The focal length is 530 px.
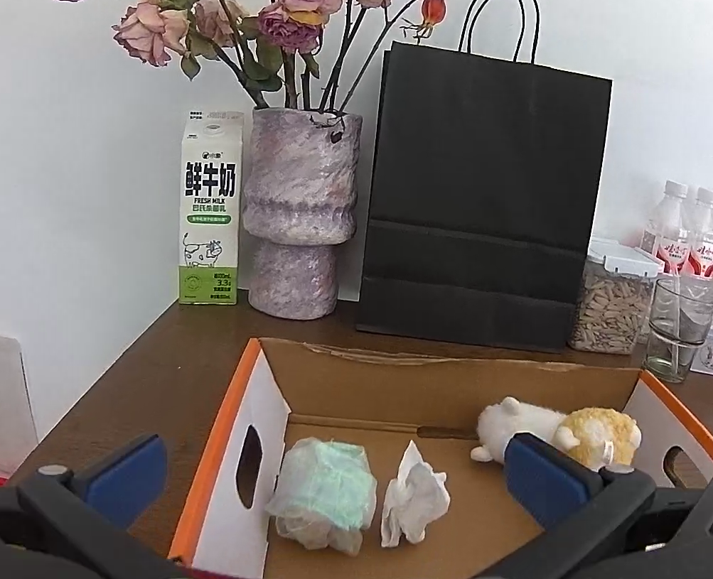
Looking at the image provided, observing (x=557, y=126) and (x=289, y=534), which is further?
(x=557, y=126)

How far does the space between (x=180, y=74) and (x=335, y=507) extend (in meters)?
0.60

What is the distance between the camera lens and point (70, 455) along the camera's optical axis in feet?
1.10

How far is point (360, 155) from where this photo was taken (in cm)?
62.7

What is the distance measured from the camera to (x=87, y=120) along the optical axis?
668mm

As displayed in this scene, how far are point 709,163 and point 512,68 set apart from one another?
0.36 metres

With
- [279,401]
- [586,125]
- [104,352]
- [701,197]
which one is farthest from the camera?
[104,352]

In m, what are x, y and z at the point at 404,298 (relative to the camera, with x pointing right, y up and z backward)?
(0.054, -0.009, -0.600)

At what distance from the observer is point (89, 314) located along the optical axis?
0.76 metres

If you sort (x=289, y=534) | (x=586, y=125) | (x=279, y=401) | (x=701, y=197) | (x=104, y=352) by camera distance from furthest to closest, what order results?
(x=104, y=352) → (x=701, y=197) → (x=586, y=125) → (x=279, y=401) → (x=289, y=534)

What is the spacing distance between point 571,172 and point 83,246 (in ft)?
2.23

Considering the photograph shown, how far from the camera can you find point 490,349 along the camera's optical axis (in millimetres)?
601

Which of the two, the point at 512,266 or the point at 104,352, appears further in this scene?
the point at 104,352

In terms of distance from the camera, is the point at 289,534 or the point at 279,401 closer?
the point at 289,534

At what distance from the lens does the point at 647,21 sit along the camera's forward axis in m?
0.58

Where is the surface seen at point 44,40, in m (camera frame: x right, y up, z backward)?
(-0.461, 0.379, -0.630)

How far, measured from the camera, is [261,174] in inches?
22.43

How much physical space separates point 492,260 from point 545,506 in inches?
19.45

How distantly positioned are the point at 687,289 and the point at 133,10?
689 mm

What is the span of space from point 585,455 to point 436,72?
424mm

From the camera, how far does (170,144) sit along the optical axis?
675mm

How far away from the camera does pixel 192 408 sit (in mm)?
421

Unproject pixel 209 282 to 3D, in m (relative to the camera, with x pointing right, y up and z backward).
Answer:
(-0.179, 0.009, -0.629)
